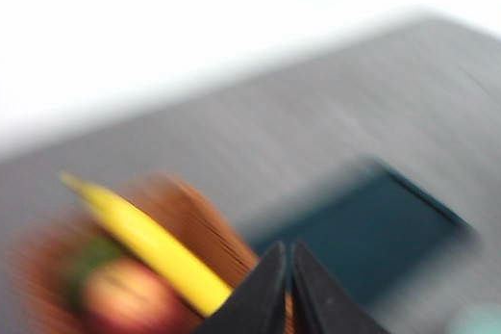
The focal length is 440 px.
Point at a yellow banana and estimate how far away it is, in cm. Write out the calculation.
Location: (133, 228)
Edge pixels: (131, 250), (156, 222)
Apparent size = √((156 - 131)² + (250 - 222)²) = 38 px
Physical size ≈ 3.8 cm
Depth = focal length · physical size / apparent size = 440 · 3.8 / 38 = 44.0 cm
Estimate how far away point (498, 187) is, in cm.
64.7
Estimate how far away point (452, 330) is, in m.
0.458
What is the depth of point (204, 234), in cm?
49.8
